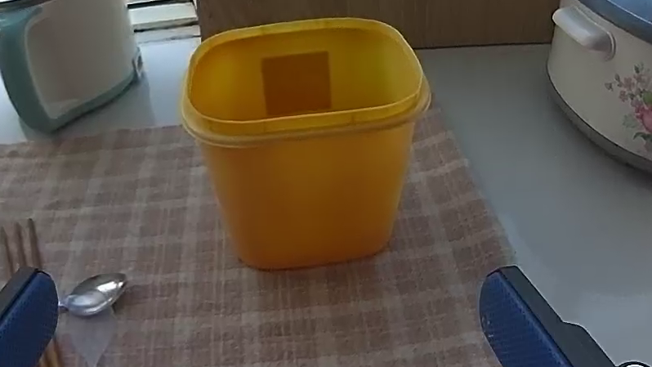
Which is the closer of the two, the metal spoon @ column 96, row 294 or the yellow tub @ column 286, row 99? metal spoon
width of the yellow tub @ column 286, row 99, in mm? 118
